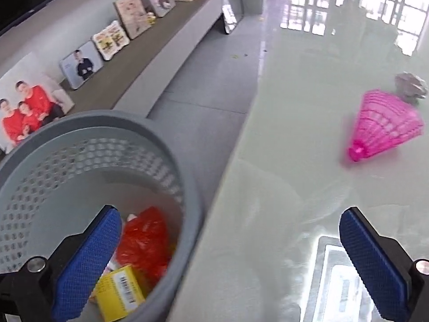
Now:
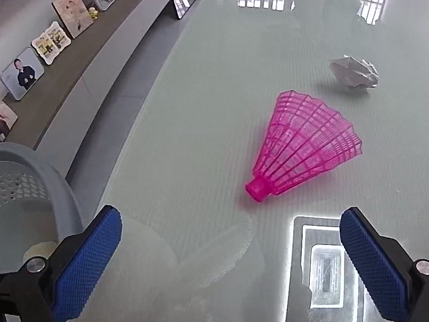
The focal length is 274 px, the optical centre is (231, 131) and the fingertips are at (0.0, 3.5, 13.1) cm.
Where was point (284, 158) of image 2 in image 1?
[376, 132]
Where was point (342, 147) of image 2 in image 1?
[412, 127]
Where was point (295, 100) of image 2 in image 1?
[379, 95]
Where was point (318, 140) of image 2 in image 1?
[398, 121]
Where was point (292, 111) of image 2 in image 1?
[377, 102]
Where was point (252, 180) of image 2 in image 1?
[354, 146]
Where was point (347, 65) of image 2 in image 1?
[407, 78]
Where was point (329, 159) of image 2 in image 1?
[404, 134]
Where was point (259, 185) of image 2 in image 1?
[359, 148]
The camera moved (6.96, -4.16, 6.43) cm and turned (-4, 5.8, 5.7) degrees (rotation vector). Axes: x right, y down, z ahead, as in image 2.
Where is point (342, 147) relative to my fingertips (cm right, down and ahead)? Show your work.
Same point in image 1: (412, 127)
Lens distortion: too large to triangulate
Estimated depth ≈ 15.1 cm
Right of the camera ≈ 6.6 cm
Down from the camera ≈ 1.0 cm
From the fingertips = (right, down, depth) - fingertips = (6.6, 1.0, 15.1) - (0.0, 3.5, 13.1) = (6.6, -2.5, 2.0) cm
Would closing now pinch that exact spot? no
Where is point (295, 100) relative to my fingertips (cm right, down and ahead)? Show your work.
Same point in image 1: (379, 95)
Lens distortion: too large to triangulate
Estimated depth ≈ 17.2 cm
Right of the camera = (x - centre x) * depth / focal length = (295 - 231) * 17.2 / 274 = 4.0 cm
Down from the camera = (y - centre y) * depth / focal length = (100 - 131) * 17.2 / 274 = -1.9 cm
From the fingertips = (right, down, depth) - fingertips = (4.0, -1.9, 17.2) - (0.0, 3.5, 13.1) = (4.0, -5.4, 4.1) cm
Would closing now pinch that exact spot? no
